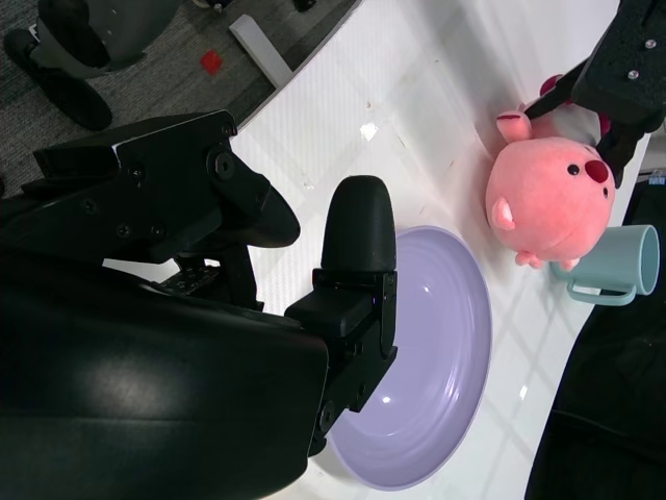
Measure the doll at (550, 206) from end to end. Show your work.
Actual span ≈ 14.1 cm
Endpoints: (550, 114), (550, 259)
Apparent span = 259 − 114 = 145 px
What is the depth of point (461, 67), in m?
0.393
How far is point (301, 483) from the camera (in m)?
0.284
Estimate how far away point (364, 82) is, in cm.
31.5
